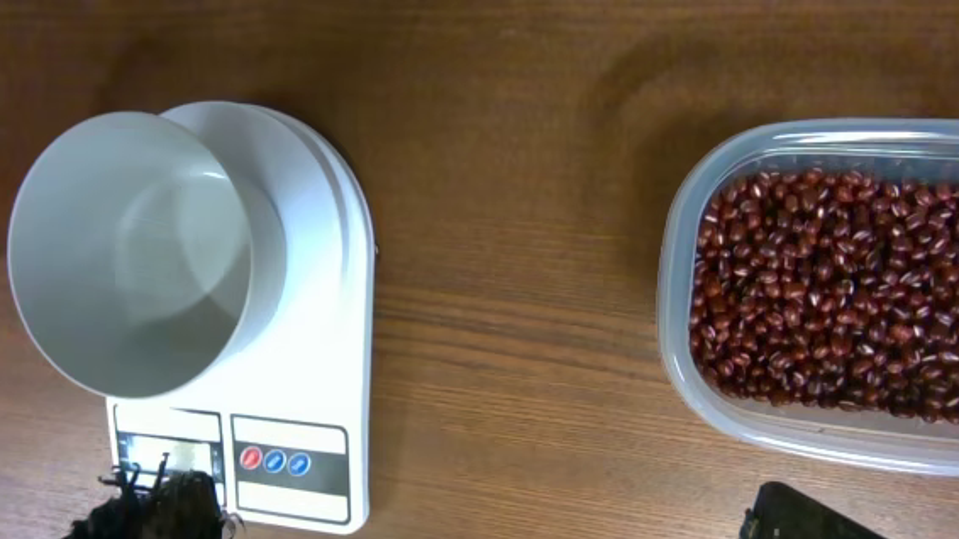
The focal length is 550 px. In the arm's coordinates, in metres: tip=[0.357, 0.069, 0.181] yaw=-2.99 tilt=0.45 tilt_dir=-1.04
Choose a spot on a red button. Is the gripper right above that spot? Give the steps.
Red button: at (251, 455)
Going straight down, the gripper lands at: (556, 366)
Error right in the picture ≈ -0.162 m
Error up in the picture ≈ -0.050 m
Picture right, in the arm's axes = (cos(yaw), sin(yaw)) = (cos(-2.99), sin(-2.99)) = (-0.989, -0.151)
Picture up, in the arm's axes = (-sin(yaw), cos(yaw)) = (0.151, -0.989)
Move = error right × picture right + error up × picture up = -0.162 × (-0.989, -0.151) + (-0.050) × (0.151, -0.989) = (0.153, 0.074) m
Target = tip + move = (0.357, 0.069) + (0.153, 0.074) = (0.510, 0.143) m
Length of the move = √(0.153² + 0.074²) = 0.170 m
Lined up (within 0.02 m)? 0.170 ≥ 0.02, so no
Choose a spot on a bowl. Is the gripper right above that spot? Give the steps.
Bowl: at (146, 234)
Going straight down, the gripper lands at: (556, 366)
Error right in the picture ≈ -0.204 m
Error up in the picture ≈ 0.067 m
Picture right, in the arm's axes = (cos(yaw), sin(yaw)) = (cos(-2.99), sin(-2.99)) = (-0.989, -0.151)
Picture up, in the arm's axes = (-sin(yaw), cos(yaw)) = (0.151, -0.989)
Move = error right × picture right + error up × picture up = -0.204 × (-0.989, -0.151) + 0.067 × (0.151, -0.989) = (0.212, -0.035) m
Target = tip + move = (0.357, 0.069) + (0.212, -0.035) = (0.569, 0.034) m
Length of the move = √(0.212² + (-0.035)²) = 0.215 m
Lined up (within 0.02 m)? 0.215 ≥ 0.02, so no
